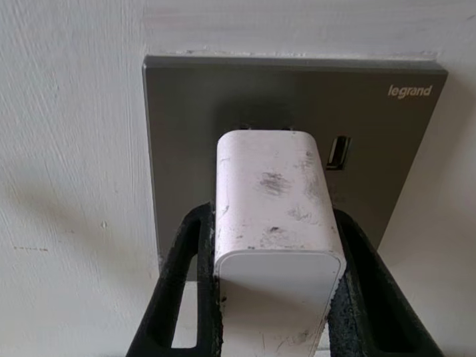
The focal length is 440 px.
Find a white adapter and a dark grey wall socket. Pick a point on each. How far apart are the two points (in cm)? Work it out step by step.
White adapter: pixel (279, 248), depth ≈ 9.3 cm
Dark grey wall socket: pixel (361, 103), depth ≈ 12.8 cm
Gap across the image ≈ 5.1 cm
Depth gap = 12.8 - 9.3 = 3.5 cm
Total distance = sqrt(gap across the image^2 + depth gap^2) = sqrt(5.1^2 + 3.5^2) = 6.2 cm
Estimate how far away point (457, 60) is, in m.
0.130
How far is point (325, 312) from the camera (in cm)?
10.6
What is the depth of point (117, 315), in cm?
20.1
